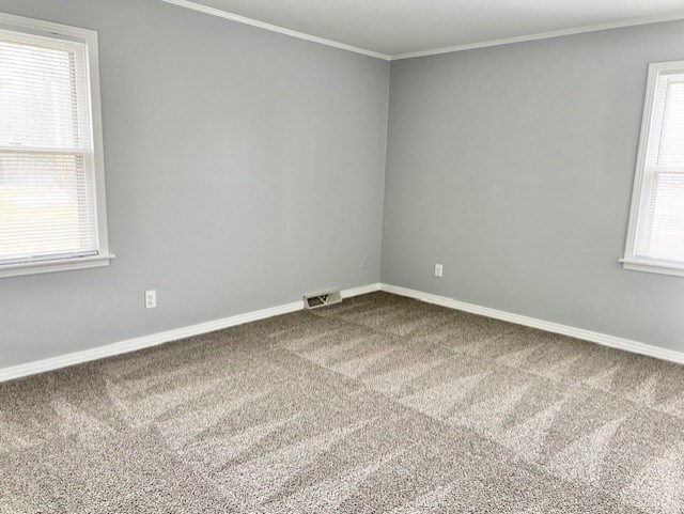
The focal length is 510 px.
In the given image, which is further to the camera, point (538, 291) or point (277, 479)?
point (538, 291)

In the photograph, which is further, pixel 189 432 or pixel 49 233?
pixel 49 233

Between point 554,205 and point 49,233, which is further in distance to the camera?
point 554,205

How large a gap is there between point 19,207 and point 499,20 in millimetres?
3326

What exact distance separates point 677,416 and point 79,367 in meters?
3.51

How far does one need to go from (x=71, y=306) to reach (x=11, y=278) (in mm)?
378

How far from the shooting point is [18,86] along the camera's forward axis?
9.26 feet

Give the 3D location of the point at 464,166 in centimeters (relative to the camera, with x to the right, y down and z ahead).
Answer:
(109, -81, 455)

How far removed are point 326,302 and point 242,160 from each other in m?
1.55

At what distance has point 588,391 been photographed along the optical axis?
3.10m

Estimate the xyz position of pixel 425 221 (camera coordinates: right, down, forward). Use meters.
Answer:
(0.80, -0.34, 4.88)

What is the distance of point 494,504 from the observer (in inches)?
80.0

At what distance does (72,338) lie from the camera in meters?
3.23

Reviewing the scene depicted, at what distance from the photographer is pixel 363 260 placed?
5.14 m

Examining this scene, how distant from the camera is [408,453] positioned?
7.82ft

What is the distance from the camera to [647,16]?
3.40 metres

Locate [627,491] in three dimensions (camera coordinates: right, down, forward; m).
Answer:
(1.20, 0.98, 2.15)

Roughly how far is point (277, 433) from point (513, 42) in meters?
3.47

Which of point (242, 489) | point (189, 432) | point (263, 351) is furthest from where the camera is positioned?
point (263, 351)

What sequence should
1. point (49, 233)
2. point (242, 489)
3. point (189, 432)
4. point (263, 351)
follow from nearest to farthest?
1. point (242, 489)
2. point (189, 432)
3. point (49, 233)
4. point (263, 351)

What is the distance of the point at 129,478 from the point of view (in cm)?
213

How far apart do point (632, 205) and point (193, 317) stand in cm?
329

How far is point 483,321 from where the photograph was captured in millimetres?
4410
